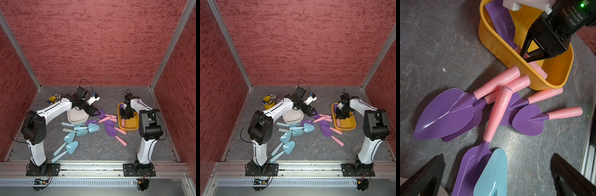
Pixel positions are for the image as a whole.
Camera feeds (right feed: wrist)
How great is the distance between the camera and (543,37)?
0.609 ft

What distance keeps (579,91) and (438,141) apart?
441 mm

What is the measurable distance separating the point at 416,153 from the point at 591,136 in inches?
18.53

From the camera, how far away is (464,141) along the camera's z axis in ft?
0.698

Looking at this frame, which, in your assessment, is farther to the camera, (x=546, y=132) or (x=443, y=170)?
(x=546, y=132)

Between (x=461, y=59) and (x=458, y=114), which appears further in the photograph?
(x=461, y=59)

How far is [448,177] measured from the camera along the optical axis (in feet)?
0.628

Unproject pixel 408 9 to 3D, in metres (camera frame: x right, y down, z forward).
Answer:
(-0.179, -0.166, 0.216)

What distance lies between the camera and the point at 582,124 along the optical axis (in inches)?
14.03

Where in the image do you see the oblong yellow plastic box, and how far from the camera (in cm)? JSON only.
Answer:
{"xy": [490, 43], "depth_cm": 23.8}

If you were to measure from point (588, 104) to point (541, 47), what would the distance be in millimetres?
320

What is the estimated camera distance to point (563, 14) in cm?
16.7

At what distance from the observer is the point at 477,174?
8.20 inches

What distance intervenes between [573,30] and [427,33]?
0.880 feet

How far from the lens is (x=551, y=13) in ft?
0.583

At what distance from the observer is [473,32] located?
0.864ft

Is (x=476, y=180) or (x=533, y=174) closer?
(x=476, y=180)

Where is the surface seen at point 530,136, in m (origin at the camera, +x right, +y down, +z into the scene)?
(0.081, 0.089, 0.273)
